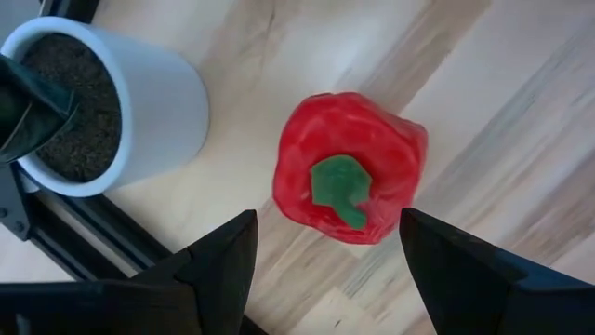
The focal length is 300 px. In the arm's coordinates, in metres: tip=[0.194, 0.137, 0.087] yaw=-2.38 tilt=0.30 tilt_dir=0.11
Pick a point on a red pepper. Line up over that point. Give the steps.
Red pepper: at (349, 181)
Spot straight below the gripper: (336, 205)
Gap right in the picture: about 0.005 m
Gap up in the picture: about 0.011 m
Picture right, in the arm's axes = (cos(yaw), sin(yaw)) = (cos(-2.38), sin(-2.38)) = (-0.724, -0.690)
Picture up, in the arm's axes = (-sin(yaw), cos(yaw)) = (0.690, -0.724)
Move = gap right * picture right + gap up * picture up = 0.005 * (-0.724, -0.690) + 0.011 * (0.690, -0.724) = (0.004, -0.011) m
New position = tip + move = (0.194, 0.137) + (0.004, -0.011) = (0.198, 0.126) m
Distance to move = sqrt(0.004^2 + (-0.011)^2) = 0.012 m
Lined up to begin with (within 0.02 m)? 0.012 < 0.02, so yes
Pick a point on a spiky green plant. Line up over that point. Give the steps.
Spiky green plant: at (35, 104)
Spot straight below the gripper: (336, 205)
Gap right in the picture: about -0.133 m
Gap up in the picture: about 0.046 m
Picture right, in the arm's axes = (cos(yaw), sin(yaw)) = (cos(-2.38), sin(-2.38)) = (-0.724, -0.690)
Picture up, in the arm's axes = (-sin(yaw), cos(yaw)) = (0.690, -0.724)
Move = gap right * picture right + gap up * picture up = -0.133 * (-0.724, -0.690) + 0.046 * (0.690, -0.724) = (0.128, 0.058) m
New position = tip + move = (0.194, 0.137) + (0.128, 0.058) = (0.322, 0.195) m
Distance to move = sqrt(0.128^2 + 0.058^2) = 0.141 m
Lined up to begin with (within 0.02 m)? 0.141 >= 0.02, so no
